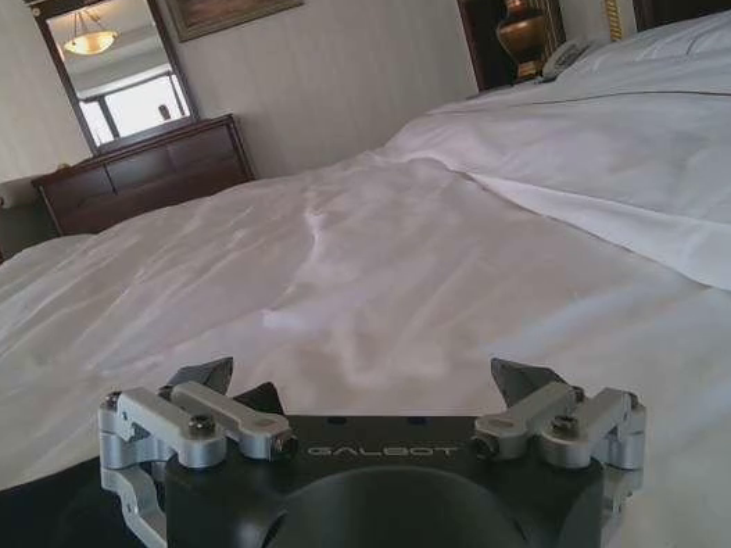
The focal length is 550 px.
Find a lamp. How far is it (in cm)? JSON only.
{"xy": [92, 42], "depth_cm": 323.2}
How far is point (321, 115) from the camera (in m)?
3.508
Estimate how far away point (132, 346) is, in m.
0.536
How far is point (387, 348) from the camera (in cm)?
37.0
